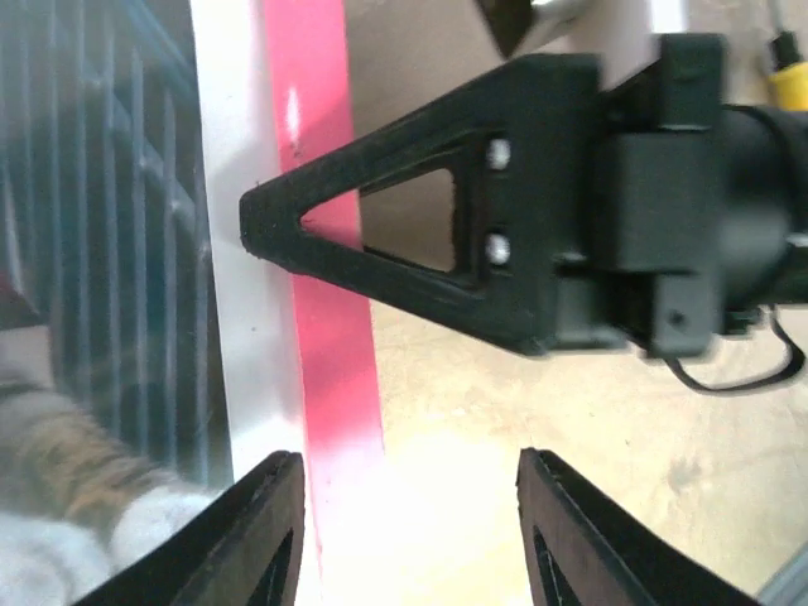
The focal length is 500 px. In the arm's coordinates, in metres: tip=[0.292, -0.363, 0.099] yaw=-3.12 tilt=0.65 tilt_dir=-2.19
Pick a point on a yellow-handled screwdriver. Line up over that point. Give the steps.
Yellow-handled screwdriver: pixel (789, 78)
Going straight down, the gripper lands at: (345, 435)
Offset right in the image: about 0.266 m
Offset up in the image: about 0.168 m
Image right, in the arm's axes = (cos(yaw), sin(yaw)) = (cos(-3.12), sin(-3.12)) = (-1.000, -0.022)
Image up, in the arm's axes = (-sin(yaw), cos(yaw)) = (0.022, -1.000)
Move = offset right * image right + offset up * image up = 0.266 * (-1.000, -0.022) + 0.168 * (0.022, -1.000) = (-0.262, -0.174) m
New position = tip + move = (0.292, -0.363) + (-0.262, -0.174) = (0.030, -0.537) m
Distance to move = sqrt((-0.262)^2 + (-0.174)^2) = 0.315 m
Lined up before the move (within 0.02 m)? 0.315 >= 0.02, so no
